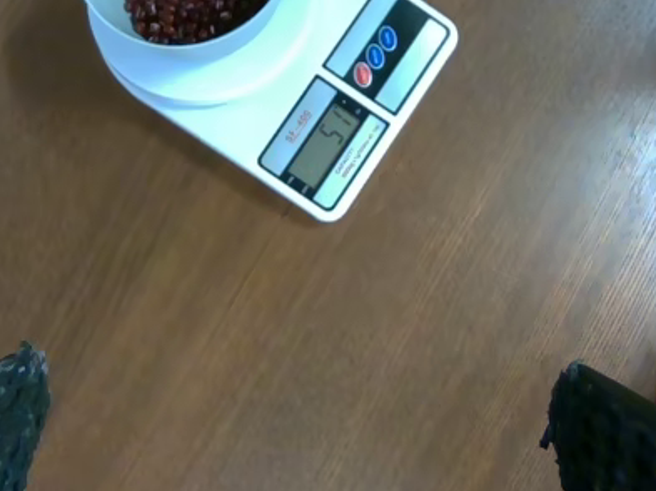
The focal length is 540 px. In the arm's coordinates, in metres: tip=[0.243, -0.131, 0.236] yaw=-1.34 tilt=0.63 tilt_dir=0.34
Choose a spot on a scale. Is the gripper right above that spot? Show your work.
Scale: pixel (304, 99)
Going straight down, the gripper lands at: (337, 317)
Offset right in the picture: about -0.019 m
Offset up in the picture: about 0.133 m
Picture right, in the arm's axes = (cos(yaw), sin(yaw)) = (cos(-1.34), sin(-1.34)) = (0.229, -0.973)
Picture up, in the arm's axes = (-sin(yaw), cos(yaw)) = (0.973, 0.229)
Move = offset right * picture right + offset up * picture up = -0.019 * (0.229, -0.973) + 0.133 * (0.973, 0.229) = (0.125, 0.049) m
New position = tip + move = (0.243, -0.131) + (0.125, 0.049) = (0.368, -0.082) m
Length of the move = sqrt(0.125^2 + 0.049^2) = 0.134 m
Lined up (within 0.02 m)? 0.134 >= 0.02, so no
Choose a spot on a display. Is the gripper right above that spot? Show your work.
Display: pixel (334, 131)
Going straight down, the gripper lands at: (337, 317)
Offset right in the picture: about -0.001 m
Offset up in the picture: about 0.114 m
Picture right, in the arm's axes = (cos(yaw), sin(yaw)) = (cos(-1.34), sin(-1.34)) = (0.229, -0.973)
Picture up, in the arm's axes = (-sin(yaw), cos(yaw)) = (0.973, 0.229)
Move = offset right * picture right + offset up * picture up = -0.001 * (0.229, -0.973) + 0.114 * (0.973, 0.229) = (0.111, 0.027) m
New position = tip + move = (0.243, -0.131) + (0.111, 0.027) = (0.354, -0.104) m
Length of the move = sqrt(0.111^2 + 0.027^2) = 0.114 m
Lined up (within 0.02 m)? 0.114 >= 0.02, so no
